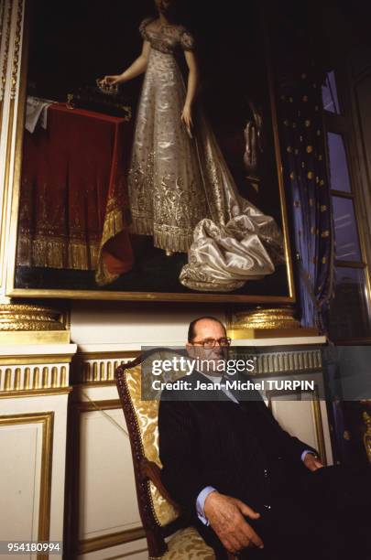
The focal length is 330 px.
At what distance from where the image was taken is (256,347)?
1.88 metres

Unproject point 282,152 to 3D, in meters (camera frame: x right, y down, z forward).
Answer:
(0.78, -1.02, 2.67)

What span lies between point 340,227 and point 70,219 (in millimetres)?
2516

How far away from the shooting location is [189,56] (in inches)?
87.7

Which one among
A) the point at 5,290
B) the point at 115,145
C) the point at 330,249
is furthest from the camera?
the point at 330,249

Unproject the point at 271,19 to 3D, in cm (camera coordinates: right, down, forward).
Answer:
(72, -218, 279)

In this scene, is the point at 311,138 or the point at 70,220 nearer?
the point at 70,220

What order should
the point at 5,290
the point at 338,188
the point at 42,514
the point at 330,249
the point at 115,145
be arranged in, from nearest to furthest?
the point at 42,514
the point at 5,290
the point at 115,145
the point at 330,249
the point at 338,188

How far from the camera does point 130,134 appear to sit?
6.41 feet

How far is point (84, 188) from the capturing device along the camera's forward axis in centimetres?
178

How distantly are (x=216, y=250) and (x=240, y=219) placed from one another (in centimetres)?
32

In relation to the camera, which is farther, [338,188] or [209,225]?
[338,188]

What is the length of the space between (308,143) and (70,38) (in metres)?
1.80

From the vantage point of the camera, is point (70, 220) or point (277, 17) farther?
point (277, 17)

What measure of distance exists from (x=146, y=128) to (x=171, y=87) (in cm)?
37

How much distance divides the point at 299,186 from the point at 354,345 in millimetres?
1368

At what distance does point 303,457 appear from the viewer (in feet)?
4.42

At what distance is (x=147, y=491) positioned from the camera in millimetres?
1217

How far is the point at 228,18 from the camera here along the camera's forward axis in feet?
8.11

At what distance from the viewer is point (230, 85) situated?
238 centimetres

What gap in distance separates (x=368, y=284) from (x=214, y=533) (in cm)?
263

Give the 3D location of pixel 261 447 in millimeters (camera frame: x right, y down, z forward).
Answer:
(288, 637, 1267)

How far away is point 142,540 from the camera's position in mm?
1641
